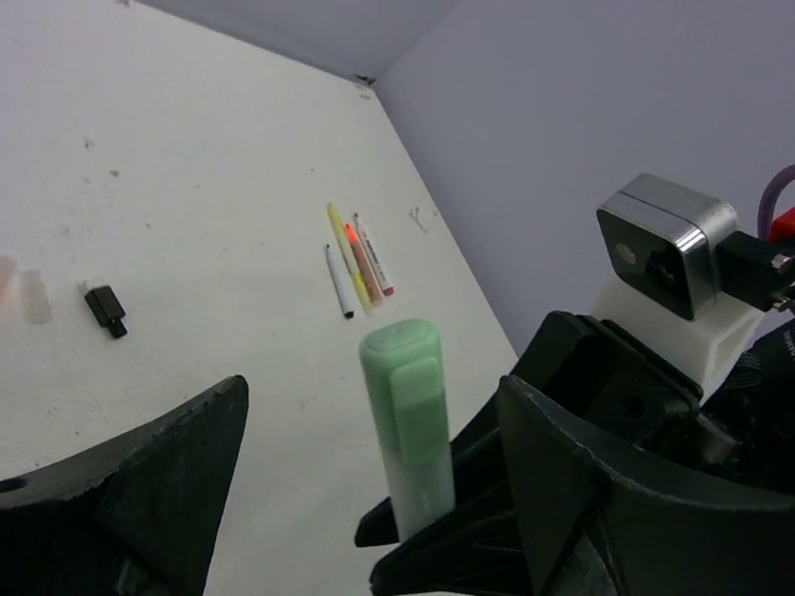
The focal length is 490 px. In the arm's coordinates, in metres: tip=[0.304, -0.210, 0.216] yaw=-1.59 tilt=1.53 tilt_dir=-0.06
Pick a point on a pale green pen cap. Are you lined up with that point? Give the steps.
Pale green pen cap: at (399, 354)
Where the gripper would land if it went straight down: (378, 381)
Offset right in the image ≈ -0.010 m, ignoring height (the point only appears right of the landing spot because of the viewpoint)
Offset up in the image ≈ -0.003 m
Image right, in the arm's axes = (cos(yaw), sin(yaw)) = (cos(-1.59), sin(-1.59)) = (-0.019, -1.000)
Image up, in the arm's axes = (-sin(yaw), cos(yaw)) = (1.000, -0.019)
Move = offset right · image right + offset up · image up = -0.010 · (-0.019, -1.000) + (-0.003) · (1.000, -0.019) = (-0.003, 0.010) m
New position = tip + move = (0.304, -0.210) + (-0.003, 0.010) = (0.301, -0.200) m
Length of the move = √((-0.003)² + 0.010²) = 0.010 m
Lined up (within 0.02 m)? 0.010 < 0.02, so yes
